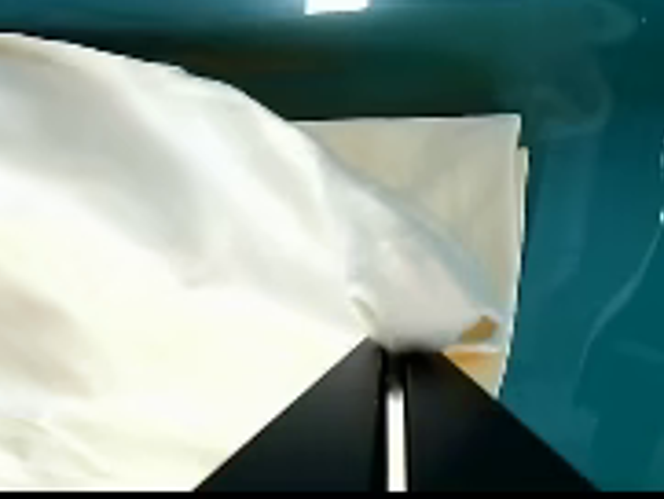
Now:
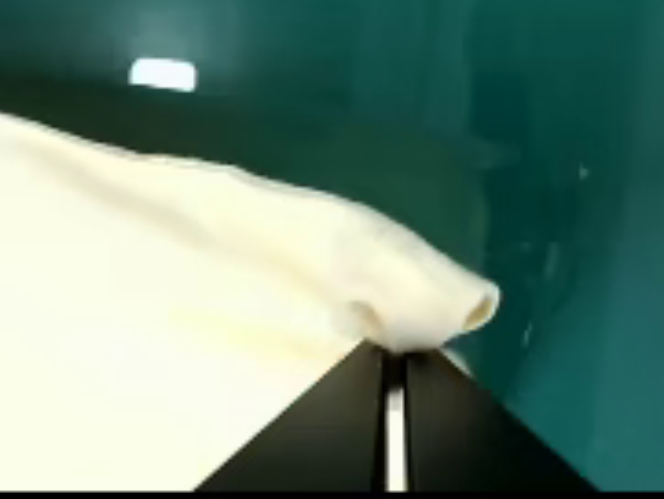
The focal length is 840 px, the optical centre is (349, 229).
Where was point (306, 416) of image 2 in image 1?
on the gripper
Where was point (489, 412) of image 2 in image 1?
on the gripper
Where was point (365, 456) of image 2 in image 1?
on the gripper
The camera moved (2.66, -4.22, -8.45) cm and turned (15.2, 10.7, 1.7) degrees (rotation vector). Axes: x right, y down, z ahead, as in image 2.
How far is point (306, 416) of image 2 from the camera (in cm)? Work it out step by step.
In image 1: it moves with the camera, so can't triangulate
Depth by eye ~ 12.5 cm
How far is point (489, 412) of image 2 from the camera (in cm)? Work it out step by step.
In image 1: it moves with the camera, so can't triangulate
Depth by eye ~ 12.8 cm
